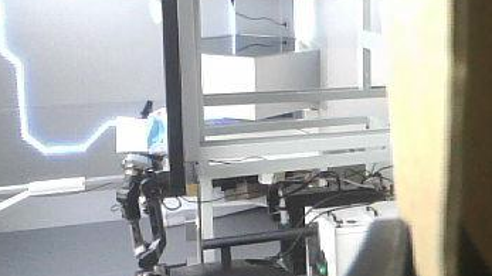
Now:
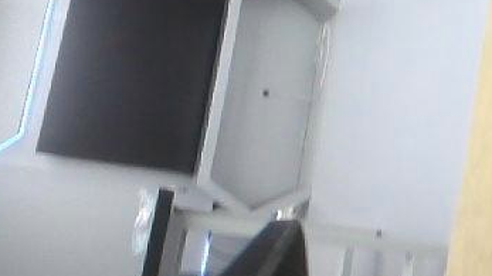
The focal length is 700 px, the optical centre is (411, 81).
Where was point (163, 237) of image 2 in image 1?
[175, 2]
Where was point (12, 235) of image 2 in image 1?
[41, 23]
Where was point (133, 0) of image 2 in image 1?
out of view
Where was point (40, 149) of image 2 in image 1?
out of view
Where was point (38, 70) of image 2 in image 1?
out of view
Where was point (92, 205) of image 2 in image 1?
out of view
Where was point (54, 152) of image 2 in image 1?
out of view
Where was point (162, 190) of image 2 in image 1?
out of view
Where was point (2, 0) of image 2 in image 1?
out of view
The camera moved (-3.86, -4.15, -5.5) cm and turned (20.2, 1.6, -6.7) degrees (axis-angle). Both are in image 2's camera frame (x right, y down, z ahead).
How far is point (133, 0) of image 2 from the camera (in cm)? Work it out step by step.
Match in image 1: out of view, so can't triangulate
Depth by eye ≈ 455.1 cm
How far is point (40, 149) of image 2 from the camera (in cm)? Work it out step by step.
Match in image 1: out of view, so can't triangulate
Depth by eye ≈ 445.7 cm
